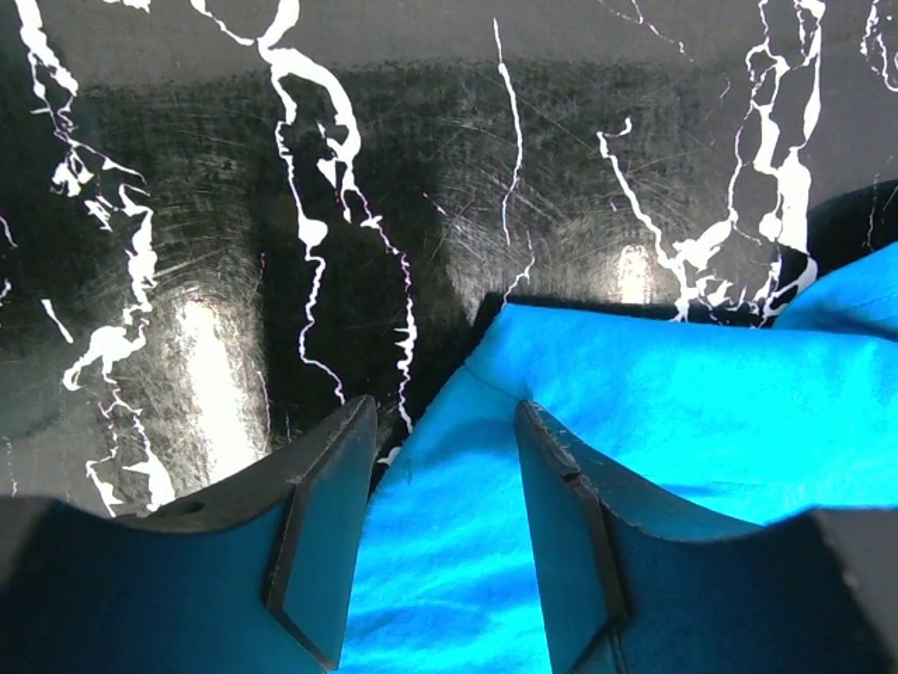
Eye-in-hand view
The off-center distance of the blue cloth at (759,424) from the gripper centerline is 94 mm right.
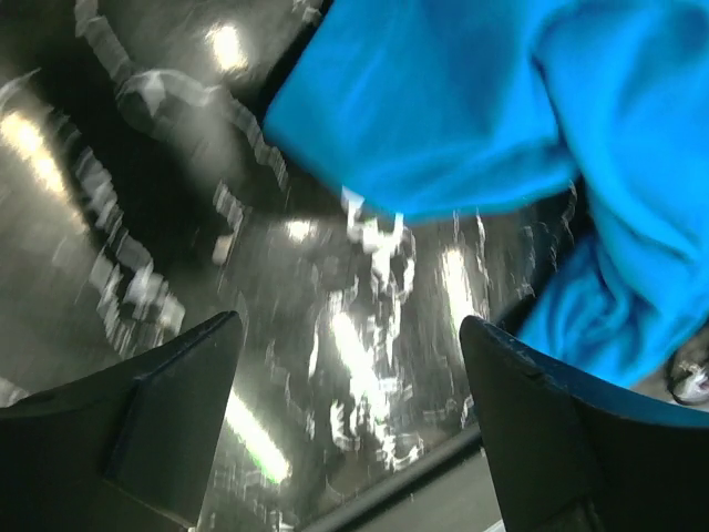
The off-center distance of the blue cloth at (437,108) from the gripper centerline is 30 mm right.
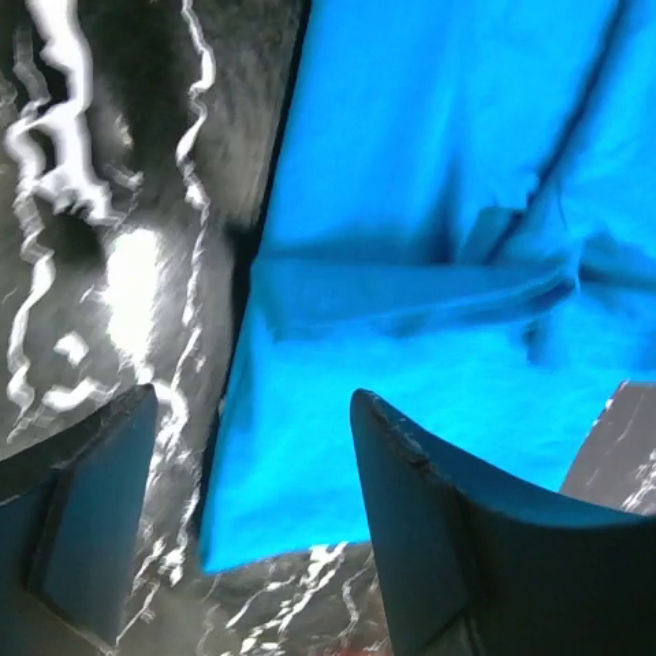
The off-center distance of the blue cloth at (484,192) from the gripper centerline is 86 mm right.
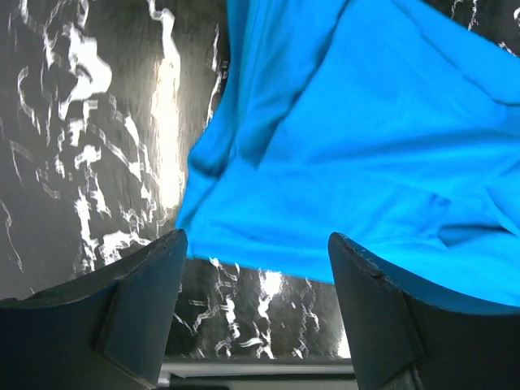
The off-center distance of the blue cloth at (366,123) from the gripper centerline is 75 mm right.
